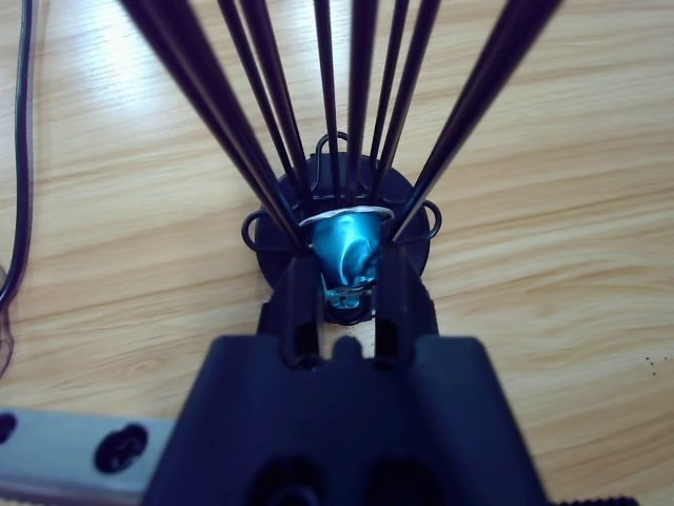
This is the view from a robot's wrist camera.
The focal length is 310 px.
**Give me the range from the camera to the surface at <136, 264>. [centimetres]**
19.9 cm

**For my depth test, please say which of the surface at <98, 392> and the blue capsule at <348, 248> is the farther object.**
The surface at <98, 392>

**Estimate depth: the surface at <454, 54>. [centimetres]**
22.5 cm

**Between the surface at <454, 54> and the surface at <156, 163>, what's the distance? [centimetres]**
22.3 cm

**What is the distance between the camera and the surface at <550, 105>? [centimetres]**
21.9 cm

